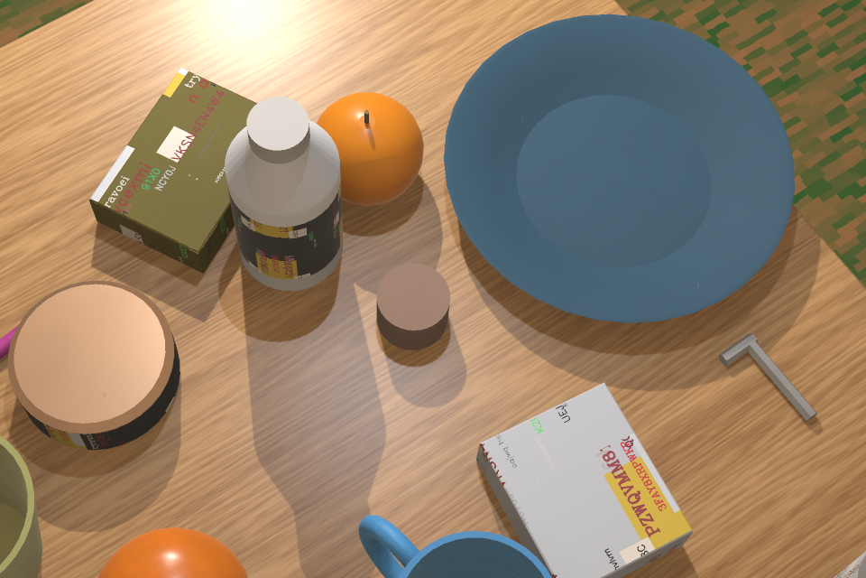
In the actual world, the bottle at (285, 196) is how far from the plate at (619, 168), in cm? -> Roughly 22.0 cm
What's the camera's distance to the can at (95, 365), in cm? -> Roughly 75.4 cm
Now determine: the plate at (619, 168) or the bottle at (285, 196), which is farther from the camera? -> The plate
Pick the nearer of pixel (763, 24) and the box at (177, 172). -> The box at (177, 172)
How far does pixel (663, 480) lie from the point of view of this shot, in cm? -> Roughly 74.8 cm
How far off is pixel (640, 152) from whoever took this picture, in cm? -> Roughly 85.5 cm
